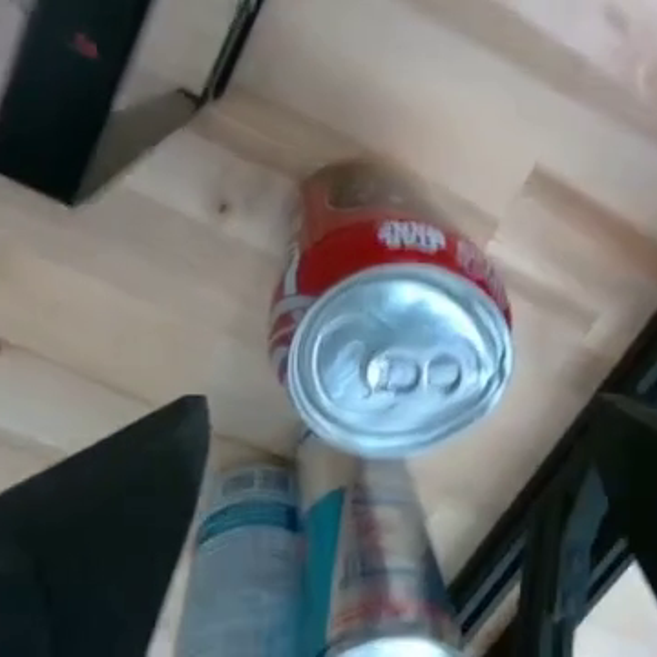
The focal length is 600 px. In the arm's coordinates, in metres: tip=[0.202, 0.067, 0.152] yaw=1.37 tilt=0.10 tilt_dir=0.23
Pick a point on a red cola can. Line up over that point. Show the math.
Red cola can: pixel (396, 347)
Going straight down, the gripper lands at: (395, 338)
Offset right in the picture: about 0.001 m
Offset up in the picture: about -0.003 m
Picture right, in the arm's axes = (cos(yaw), sin(yaw)) = (cos(1.37), sin(1.37)) = (0.199, 0.980)
Picture up, in the arm's axes = (-sin(yaw), cos(yaw)) = (-0.980, 0.199)
Move = offset right * picture right + offset up * picture up = 0.001 * (0.199, 0.980) + (-0.003) * (-0.980, 0.199) = (0.003, 0.000) m
New position = tip + move = (0.202, 0.067) + (0.003, 0.000) = (0.205, 0.067) m
Distance to move = sqrt(0.003^2 + 0.000^2) = 0.003 m
Lined up before moving (within 0.02 m)? 0.003 < 0.02, so yes
